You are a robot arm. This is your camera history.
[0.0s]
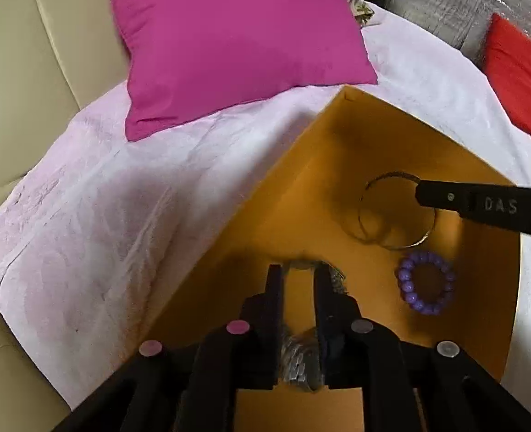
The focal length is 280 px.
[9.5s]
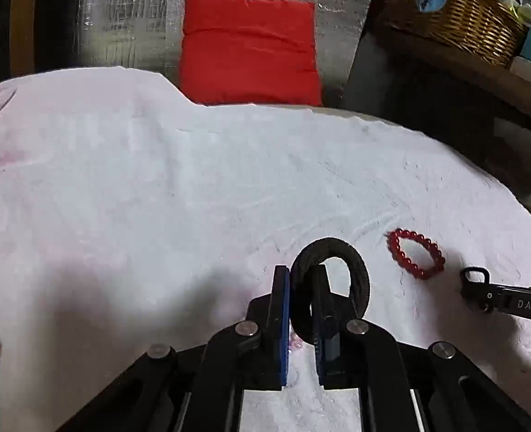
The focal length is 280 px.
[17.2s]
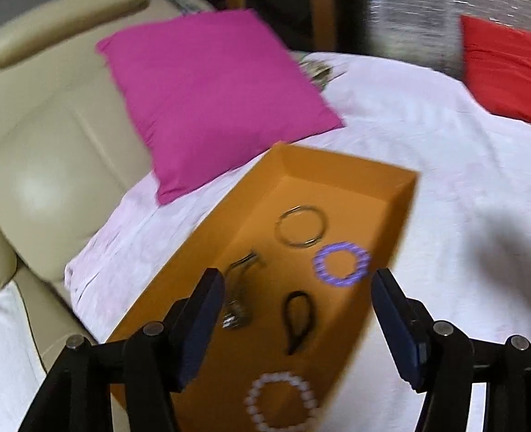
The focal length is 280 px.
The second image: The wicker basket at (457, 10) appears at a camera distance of 0.435 m.
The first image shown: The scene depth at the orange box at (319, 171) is 0.247 m.
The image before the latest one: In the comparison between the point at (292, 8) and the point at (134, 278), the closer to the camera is the point at (134, 278).
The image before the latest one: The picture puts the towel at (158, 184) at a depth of 0.306 m.
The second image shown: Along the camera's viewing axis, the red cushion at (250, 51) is 0.659 m out.
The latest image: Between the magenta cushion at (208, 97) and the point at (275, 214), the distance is 0.229 m.
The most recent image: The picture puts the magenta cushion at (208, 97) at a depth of 0.430 m.
